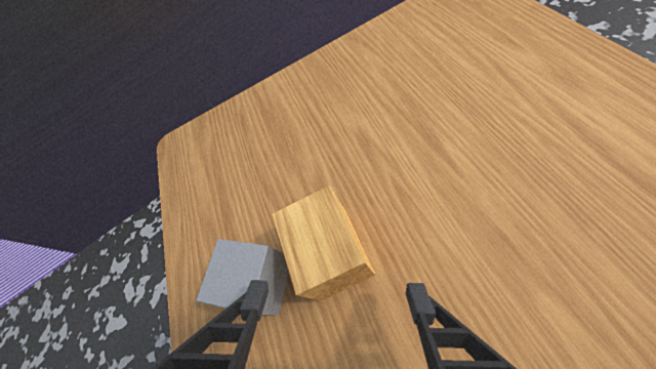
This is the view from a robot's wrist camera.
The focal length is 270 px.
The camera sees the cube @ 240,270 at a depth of 5.5 inches.
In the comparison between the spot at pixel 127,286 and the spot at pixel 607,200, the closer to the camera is the spot at pixel 607,200.
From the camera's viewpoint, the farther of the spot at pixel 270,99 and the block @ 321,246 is the spot at pixel 270,99.
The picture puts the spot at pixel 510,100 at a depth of 6.9 inches.
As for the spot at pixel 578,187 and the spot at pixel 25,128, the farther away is the spot at pixel 25,128.
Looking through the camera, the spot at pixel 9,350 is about 8.0 inches away.
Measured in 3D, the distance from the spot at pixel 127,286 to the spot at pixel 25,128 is 10.4 inches.
